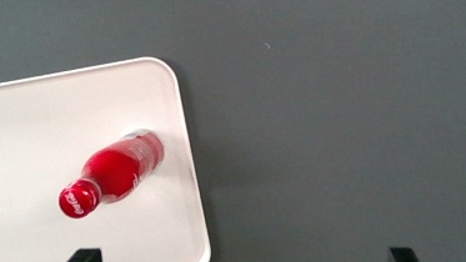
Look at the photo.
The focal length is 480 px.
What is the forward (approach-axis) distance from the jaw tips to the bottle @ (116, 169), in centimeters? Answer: approx. 26.0 cm
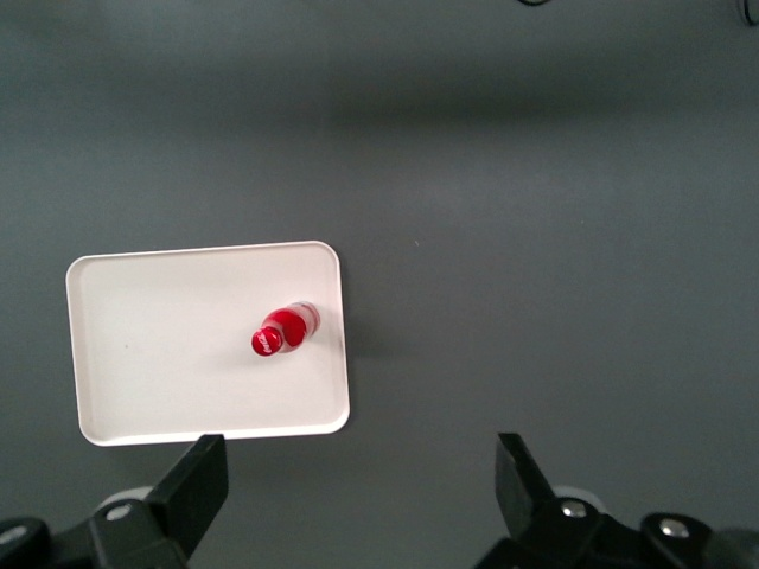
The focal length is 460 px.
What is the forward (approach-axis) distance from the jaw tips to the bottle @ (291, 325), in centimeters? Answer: approx. 33.1 cm
